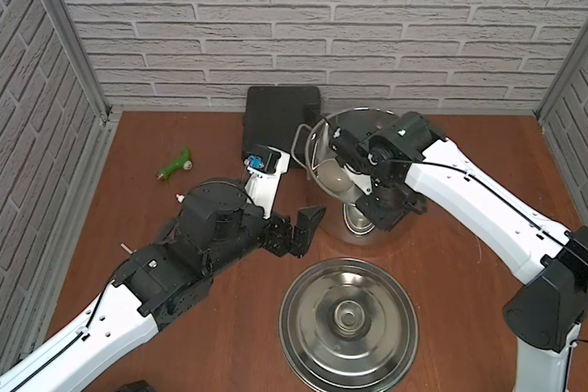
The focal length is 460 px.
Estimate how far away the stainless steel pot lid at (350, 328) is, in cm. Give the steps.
Opposite edges: (279, 328), (420, 328)
Actual size ~ 26.5 cm
Size in pixels = 420 - 279 = 141 px
Depth = focal length * actual size / size in pixels = 460 * 26.5 / 141 = 86.5 cm
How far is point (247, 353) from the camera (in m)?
0.847
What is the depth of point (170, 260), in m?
0.525
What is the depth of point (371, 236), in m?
0.975
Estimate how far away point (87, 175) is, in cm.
114.0
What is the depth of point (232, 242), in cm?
54.8
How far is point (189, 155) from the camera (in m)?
1.124
